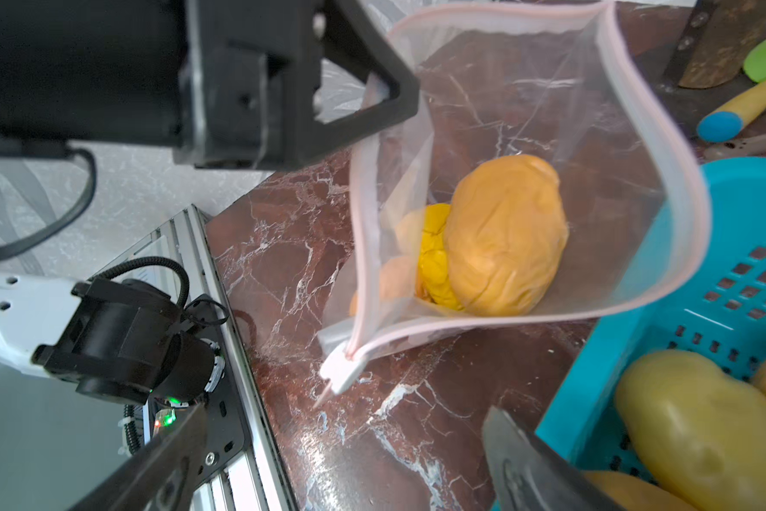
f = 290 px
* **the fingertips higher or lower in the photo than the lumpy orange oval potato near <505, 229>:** lower
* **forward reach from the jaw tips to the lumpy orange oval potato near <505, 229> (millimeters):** 80
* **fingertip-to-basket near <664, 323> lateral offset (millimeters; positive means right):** 240
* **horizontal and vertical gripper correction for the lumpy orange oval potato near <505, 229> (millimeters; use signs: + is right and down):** 85, -31
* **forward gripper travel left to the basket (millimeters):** 113
